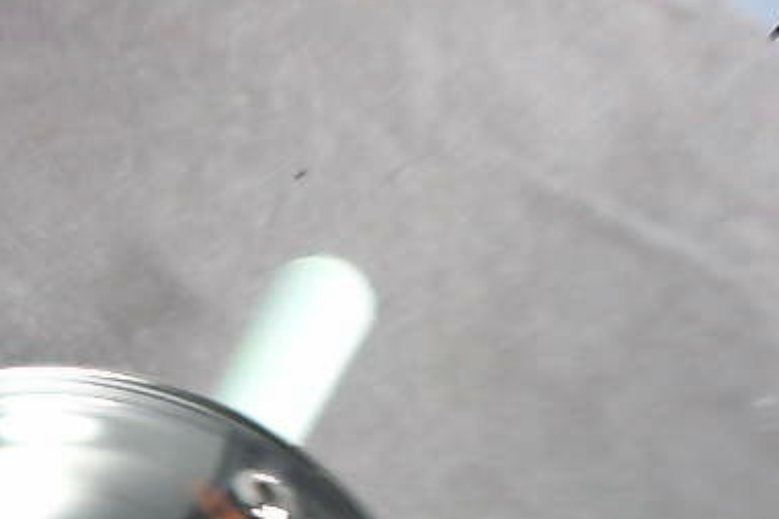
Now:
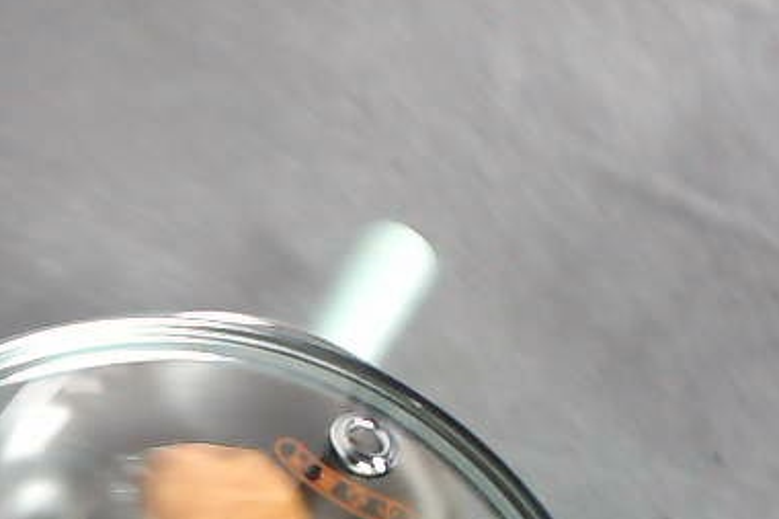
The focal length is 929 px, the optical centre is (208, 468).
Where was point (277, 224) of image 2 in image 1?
[157, 243]
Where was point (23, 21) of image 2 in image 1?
out of view
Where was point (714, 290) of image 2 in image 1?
[661, 326]
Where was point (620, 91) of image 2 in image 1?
[547, 94]
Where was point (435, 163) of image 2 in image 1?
[345, 171]
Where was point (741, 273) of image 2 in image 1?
[688, 307]
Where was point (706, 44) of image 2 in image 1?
[635, 45]
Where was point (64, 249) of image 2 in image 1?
out of view
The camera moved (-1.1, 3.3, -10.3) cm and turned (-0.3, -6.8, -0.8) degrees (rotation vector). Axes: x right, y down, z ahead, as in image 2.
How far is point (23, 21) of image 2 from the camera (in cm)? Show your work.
Same point in image 1: out of view, so can't triangulate
Depth by eye ≈ 55.3 cm
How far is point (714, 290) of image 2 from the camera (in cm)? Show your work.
Same point in image 1: (661, 326)
Lens distortion: small
Without the rotation = (661, 326) rotated by (0.3, 6.8, 0.8) degrees = (809, 319)
Disparity in x = 809 − 714 = 95 px
Pixels from centre = 809 − 208 = 601 px
Depth = (focal length × move right − pixels from centre × move ahead) / disparity = (929 × (-1.1) − 601 × (-10.3)) / 95 = (-1021.9 − (-6190.3)) / 95 = 5168.4 / 95 = 54.4 cm
